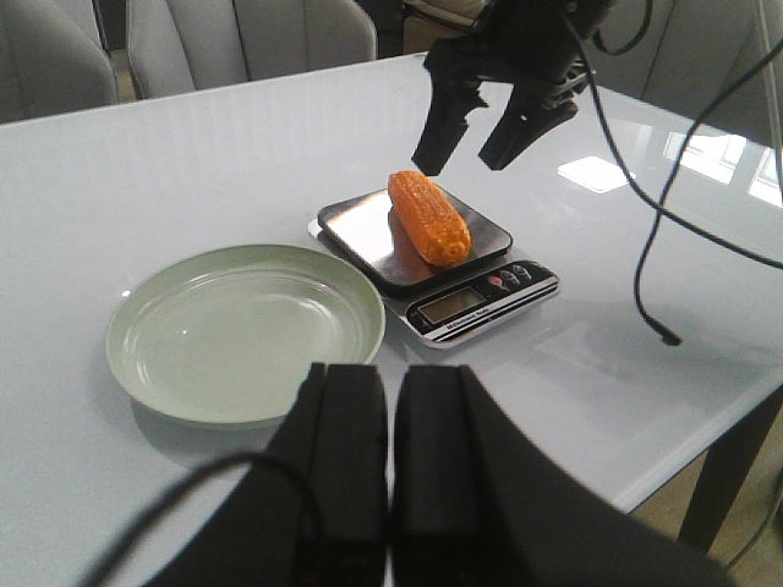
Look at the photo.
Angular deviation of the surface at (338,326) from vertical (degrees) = 79°
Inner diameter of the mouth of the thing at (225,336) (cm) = 18.4 centimeters
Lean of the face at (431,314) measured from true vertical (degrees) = 88°
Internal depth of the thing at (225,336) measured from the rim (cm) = 2.1 centimeters
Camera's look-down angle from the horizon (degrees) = 38°
